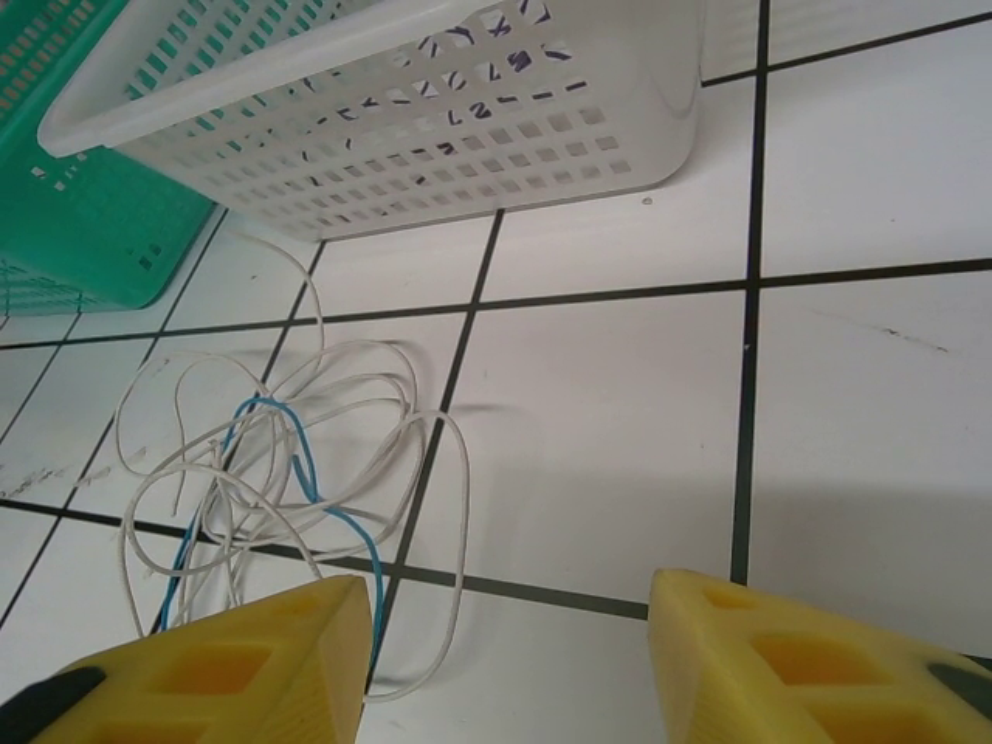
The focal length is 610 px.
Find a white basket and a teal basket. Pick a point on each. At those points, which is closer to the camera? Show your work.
White basket: at (326, 117), depth ~ 19.6 cm
Teal basket: at (98, 231), depth ~ 30.6 cm
Compare the depths: 19.6 < 30.6
Closer: white basket
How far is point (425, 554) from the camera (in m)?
0.190
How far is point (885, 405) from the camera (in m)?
0.153
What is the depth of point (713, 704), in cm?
6.7
